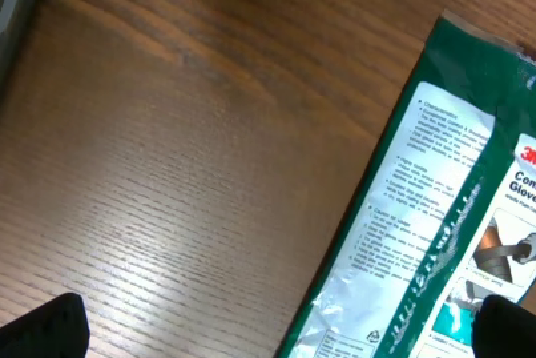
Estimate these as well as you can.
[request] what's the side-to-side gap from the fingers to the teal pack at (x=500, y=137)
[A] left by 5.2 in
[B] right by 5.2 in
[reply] B
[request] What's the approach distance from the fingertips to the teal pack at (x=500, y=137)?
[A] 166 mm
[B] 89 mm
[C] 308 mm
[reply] A
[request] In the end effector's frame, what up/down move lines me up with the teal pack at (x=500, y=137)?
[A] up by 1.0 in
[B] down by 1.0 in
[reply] B
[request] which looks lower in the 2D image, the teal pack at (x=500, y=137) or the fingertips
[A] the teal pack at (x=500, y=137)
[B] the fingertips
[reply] B
